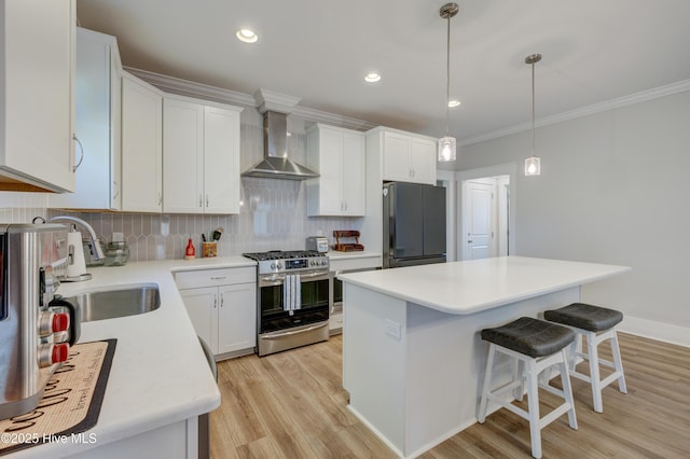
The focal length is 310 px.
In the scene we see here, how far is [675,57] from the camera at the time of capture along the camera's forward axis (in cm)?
264

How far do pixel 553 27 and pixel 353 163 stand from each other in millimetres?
2262

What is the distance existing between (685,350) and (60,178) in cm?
483

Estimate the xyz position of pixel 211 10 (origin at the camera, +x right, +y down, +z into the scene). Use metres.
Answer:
(-0.87, -1.43, 2.03)

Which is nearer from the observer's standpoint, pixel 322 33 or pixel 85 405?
pixel 85 405

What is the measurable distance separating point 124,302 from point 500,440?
2369mm

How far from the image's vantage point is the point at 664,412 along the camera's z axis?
2.07 m

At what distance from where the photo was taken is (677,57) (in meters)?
2.64

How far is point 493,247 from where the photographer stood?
5902 mm

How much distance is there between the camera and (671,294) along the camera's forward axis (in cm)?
323

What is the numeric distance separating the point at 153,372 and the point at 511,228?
482 centimetres

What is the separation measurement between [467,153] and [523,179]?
42.7 inches

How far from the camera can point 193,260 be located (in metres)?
3.01

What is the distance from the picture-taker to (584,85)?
3180 mm

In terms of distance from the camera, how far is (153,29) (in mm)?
2232

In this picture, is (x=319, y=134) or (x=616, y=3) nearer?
(x=616, y=3)

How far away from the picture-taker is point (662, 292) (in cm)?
328

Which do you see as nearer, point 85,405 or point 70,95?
point 85,405

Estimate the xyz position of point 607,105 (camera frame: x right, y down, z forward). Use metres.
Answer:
(3.04, -1.44, 3.60)

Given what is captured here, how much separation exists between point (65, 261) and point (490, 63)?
3508 mm

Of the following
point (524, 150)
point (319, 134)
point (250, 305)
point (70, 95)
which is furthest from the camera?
point (524, 150)

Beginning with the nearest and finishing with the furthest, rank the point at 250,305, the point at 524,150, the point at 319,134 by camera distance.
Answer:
the point at 250,305 → the point at 319,134 → the point at 524,150

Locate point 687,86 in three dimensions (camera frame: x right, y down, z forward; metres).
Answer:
(3.39, -1.42, 3.09)
